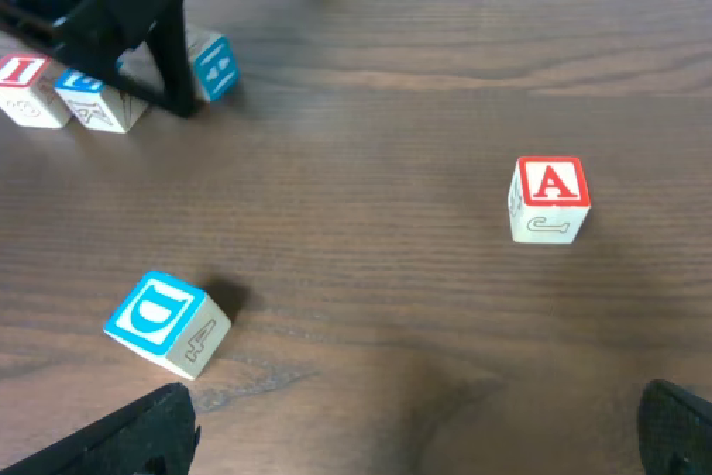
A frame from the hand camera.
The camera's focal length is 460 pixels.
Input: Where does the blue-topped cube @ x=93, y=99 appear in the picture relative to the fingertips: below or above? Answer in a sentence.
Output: The blue-topped cube @ x=93, y=99 appears above the fingertips in the picture.
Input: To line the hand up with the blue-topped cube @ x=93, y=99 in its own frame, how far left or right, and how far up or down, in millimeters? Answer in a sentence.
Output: Aligning the claw with the blue-topped cube @ x=93, y=99 in gripper coordinates takes 176 millimeters to the left and 44 millimeters up.
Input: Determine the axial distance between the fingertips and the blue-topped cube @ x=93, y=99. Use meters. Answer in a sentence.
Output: Projected onto the approach axis, the distance from the fingertips to the blue-topped cube @ x=93, y=99 comes to 0.190 meters.
